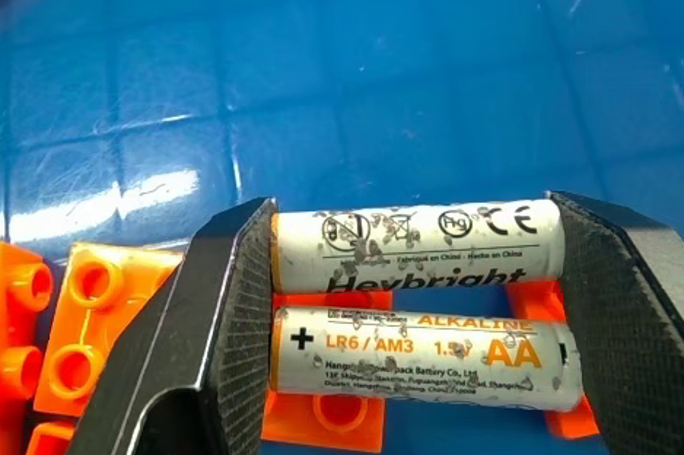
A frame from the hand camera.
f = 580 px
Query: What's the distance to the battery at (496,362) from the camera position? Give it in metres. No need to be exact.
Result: 0.09 meters
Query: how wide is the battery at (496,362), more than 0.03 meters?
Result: No
